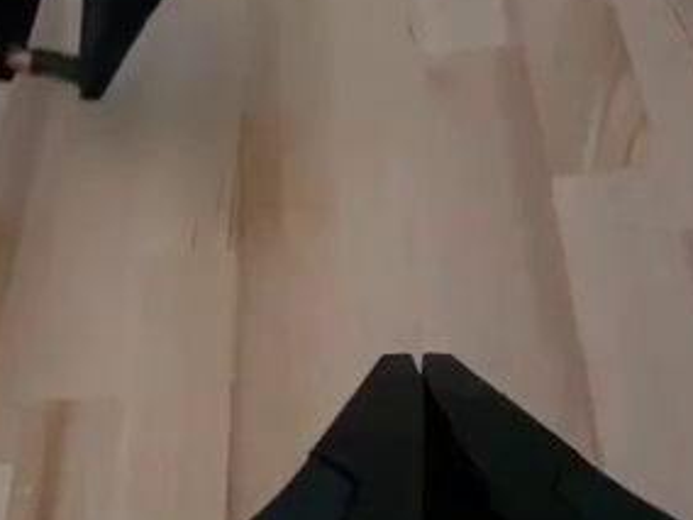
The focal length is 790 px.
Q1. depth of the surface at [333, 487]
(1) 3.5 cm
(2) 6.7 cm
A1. 2

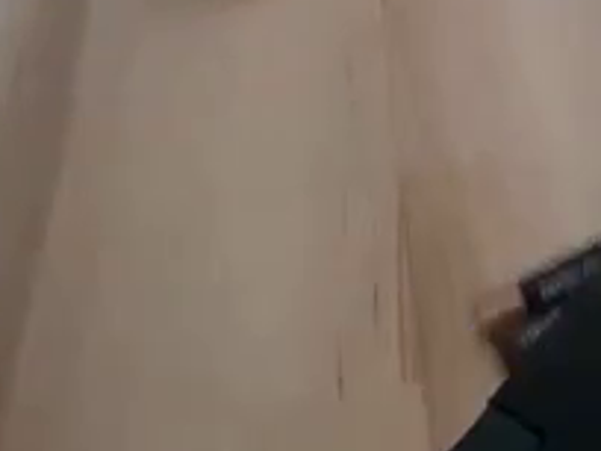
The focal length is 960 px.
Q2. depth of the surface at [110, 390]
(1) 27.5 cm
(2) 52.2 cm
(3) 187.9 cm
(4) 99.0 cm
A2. 1

